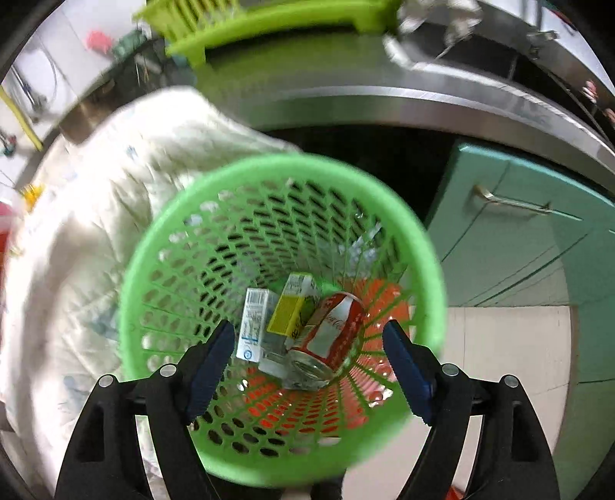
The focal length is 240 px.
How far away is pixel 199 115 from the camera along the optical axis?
0.542 ft

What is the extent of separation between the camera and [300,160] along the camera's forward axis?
0.645 feet

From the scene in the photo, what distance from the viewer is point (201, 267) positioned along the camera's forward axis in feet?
0.88

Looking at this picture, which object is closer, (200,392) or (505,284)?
(200,392)

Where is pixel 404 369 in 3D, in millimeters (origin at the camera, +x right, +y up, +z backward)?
(40, -44, -83)

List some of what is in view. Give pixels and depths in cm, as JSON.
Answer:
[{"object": "cola can", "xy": [331, 330], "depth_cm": 27.2}, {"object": "basket", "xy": [161, 246], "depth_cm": 20.9}]

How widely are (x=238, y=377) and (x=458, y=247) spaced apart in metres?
0.38

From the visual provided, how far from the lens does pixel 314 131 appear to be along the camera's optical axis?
0.19m

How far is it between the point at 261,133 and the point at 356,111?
89 mm

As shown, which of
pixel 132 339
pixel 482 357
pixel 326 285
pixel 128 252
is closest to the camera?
pixel 132 339

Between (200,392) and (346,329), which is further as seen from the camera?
(346,329)

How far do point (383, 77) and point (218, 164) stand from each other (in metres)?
0.18

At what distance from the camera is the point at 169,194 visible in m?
0.23

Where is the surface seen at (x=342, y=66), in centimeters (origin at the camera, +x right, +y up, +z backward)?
(3.3, 17.9, -16.1)

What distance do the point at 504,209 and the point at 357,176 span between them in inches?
8.11

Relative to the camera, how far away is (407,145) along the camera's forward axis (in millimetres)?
196

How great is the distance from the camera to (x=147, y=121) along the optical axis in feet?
0.58

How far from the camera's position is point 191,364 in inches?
3.08
